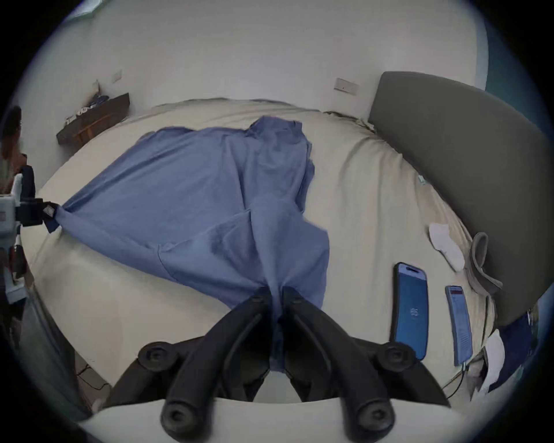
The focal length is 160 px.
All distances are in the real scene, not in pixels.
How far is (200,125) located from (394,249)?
70.6cm

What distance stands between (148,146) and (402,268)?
0.690 metres

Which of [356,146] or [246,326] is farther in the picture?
[356,146]

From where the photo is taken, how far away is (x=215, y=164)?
316 millimetres

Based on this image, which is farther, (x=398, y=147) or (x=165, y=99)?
(x=165, y=99)

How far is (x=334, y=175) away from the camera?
0.361m

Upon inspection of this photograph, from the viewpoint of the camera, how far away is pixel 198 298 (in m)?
0.161

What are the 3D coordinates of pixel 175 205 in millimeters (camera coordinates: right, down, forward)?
(-162, -26, 231)

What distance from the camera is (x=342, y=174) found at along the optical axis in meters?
0.369

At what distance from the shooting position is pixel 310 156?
1.337 ft

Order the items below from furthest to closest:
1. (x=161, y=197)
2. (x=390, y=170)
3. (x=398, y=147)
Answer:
(x=398, y=147) → (x=390, y=170) → (x=161, y=197)

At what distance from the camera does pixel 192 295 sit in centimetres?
16.1

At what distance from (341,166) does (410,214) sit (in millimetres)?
217

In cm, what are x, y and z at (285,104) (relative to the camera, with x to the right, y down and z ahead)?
(6.1, -85.9, 100.7)

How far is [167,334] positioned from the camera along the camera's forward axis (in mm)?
126

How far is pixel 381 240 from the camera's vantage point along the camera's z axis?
0.248m

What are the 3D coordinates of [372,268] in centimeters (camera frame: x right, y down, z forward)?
(14.2, 6.9, 21.2)

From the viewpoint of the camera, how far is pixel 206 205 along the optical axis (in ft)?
0.789

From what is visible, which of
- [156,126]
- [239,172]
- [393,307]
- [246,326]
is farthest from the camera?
[156,126]

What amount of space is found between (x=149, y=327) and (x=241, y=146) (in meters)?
0.415

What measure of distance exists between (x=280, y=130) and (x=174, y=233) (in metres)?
0.425

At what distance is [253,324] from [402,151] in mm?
999

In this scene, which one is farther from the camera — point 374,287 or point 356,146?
point 356,146
